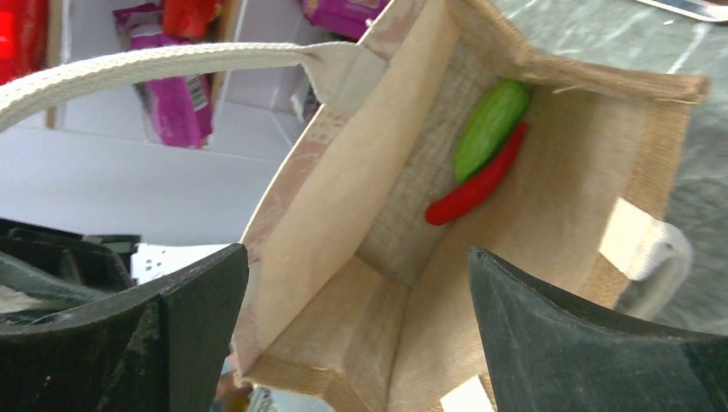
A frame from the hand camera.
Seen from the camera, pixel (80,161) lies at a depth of 63.9 centimetres.
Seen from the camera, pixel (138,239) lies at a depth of 53.8 centimetres.
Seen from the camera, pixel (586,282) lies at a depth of 23.9 centimetres.
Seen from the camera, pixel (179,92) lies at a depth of 44.5 centimetres.
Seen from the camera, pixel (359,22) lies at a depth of 53.8 centimetres.
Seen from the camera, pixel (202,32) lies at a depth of 45.3 centimetres.
